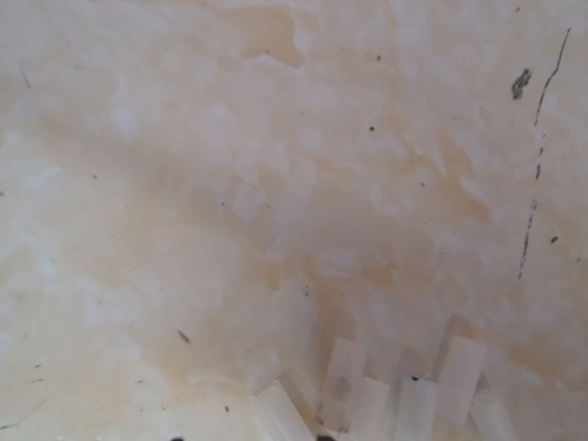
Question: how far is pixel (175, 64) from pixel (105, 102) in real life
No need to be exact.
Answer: about 4 cm

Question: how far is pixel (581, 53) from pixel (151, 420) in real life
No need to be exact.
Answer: about 30 cm

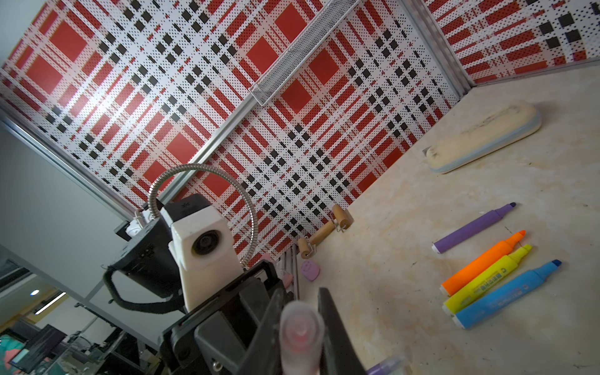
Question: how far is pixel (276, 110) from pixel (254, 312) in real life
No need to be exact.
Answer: about 58 cm

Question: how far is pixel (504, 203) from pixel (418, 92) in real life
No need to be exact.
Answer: about 47 cm

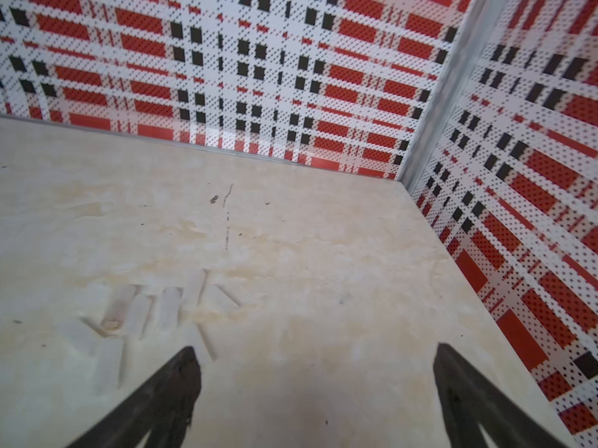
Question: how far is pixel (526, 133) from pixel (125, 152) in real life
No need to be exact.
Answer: about 67 cm

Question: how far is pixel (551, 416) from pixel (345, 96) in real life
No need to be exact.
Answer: about 53 cm

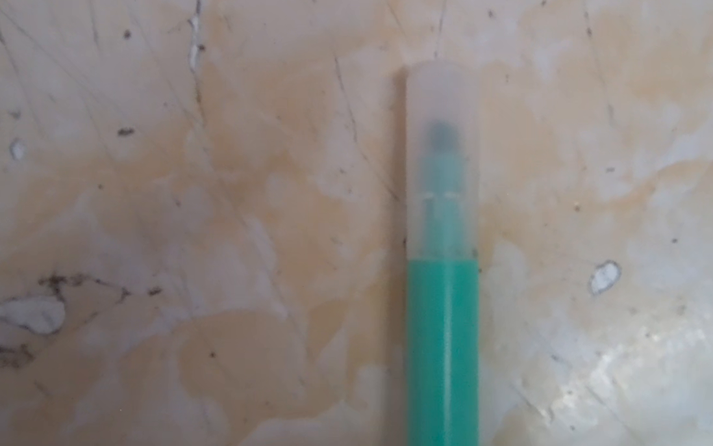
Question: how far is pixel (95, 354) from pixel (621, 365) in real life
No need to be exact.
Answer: about 12 cm

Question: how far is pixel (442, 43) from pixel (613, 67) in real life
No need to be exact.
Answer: about 4 cm

